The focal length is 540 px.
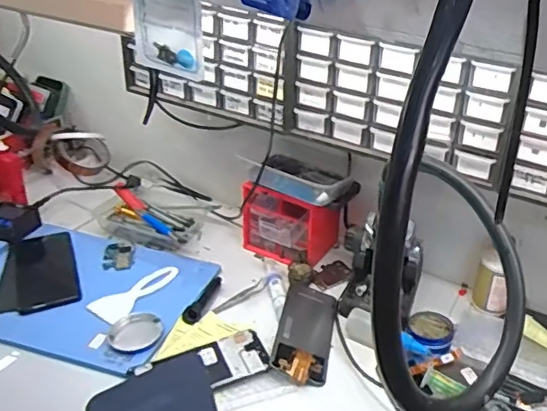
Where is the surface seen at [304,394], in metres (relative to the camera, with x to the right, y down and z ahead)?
(0.039, 0.219, 0.663)

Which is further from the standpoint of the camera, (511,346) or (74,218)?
(74,218)

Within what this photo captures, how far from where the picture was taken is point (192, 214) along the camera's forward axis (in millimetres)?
965

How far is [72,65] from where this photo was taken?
1.188 metres

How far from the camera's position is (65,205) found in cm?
99.1

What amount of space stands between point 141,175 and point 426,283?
580mm

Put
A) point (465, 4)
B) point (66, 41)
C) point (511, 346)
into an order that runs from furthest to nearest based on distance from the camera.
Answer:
point (66, 41), point (511, 346), point (465, 4)

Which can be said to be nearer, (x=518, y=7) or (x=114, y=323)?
(x=518, y=7)

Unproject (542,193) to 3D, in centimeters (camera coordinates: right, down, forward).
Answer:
(30.3, -1.3, 57.8)

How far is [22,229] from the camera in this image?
0.916 metres

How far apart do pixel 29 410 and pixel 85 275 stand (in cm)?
70.3

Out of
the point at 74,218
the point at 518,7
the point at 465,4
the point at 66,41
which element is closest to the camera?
the point at 465,4

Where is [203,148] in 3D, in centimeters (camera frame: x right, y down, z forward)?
(-13.1, -11.2, 108.6)

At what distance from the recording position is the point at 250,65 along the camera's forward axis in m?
0.727

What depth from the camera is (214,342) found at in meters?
0.721

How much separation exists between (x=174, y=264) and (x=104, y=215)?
6.58 inches

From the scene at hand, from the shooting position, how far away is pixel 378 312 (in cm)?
30.3

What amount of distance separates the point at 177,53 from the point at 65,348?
0.419 metres

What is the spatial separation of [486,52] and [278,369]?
1.515 feet

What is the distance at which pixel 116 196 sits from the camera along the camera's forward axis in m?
0.957

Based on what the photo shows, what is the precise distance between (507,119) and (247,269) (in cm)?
45.6

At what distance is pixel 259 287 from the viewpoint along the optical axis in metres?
0.827
